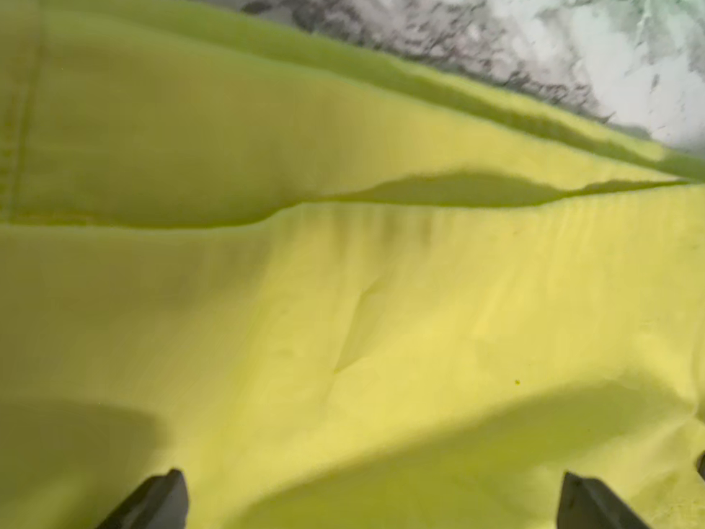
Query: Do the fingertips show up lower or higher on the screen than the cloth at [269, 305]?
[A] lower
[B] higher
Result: [A] lower
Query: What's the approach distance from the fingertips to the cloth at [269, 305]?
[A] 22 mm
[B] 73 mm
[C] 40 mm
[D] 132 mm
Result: [C] 40 mm
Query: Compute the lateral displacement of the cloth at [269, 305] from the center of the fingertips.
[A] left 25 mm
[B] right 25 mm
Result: [A] left 25 mm
